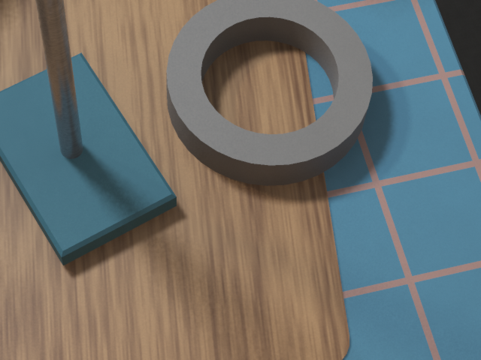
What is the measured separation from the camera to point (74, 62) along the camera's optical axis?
694 millimetres

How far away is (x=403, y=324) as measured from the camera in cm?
65.0

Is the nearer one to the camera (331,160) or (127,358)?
(127,358)

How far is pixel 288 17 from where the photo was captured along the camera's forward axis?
70.4 cm

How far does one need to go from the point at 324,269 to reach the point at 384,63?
0.14 m

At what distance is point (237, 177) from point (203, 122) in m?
0.04

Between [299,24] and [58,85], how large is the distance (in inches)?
6.46

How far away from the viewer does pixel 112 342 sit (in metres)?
0.64

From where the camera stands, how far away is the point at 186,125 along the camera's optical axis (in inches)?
26.33

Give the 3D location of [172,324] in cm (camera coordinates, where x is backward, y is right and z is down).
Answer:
(-64.2, -3.5, 7.5)

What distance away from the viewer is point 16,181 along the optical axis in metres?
0.66

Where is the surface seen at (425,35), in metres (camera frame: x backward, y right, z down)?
(-0.733, 0.109, -0.085)

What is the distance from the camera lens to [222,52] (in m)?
0.72

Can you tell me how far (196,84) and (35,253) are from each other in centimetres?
12.6

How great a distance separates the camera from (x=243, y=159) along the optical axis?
26.02 inches

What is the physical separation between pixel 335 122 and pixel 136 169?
11.0cm

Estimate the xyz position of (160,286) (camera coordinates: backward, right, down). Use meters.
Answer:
(-0.651, -0.042, 0.056)

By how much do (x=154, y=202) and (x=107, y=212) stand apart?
0.03 m

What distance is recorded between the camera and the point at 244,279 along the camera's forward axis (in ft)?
2.15
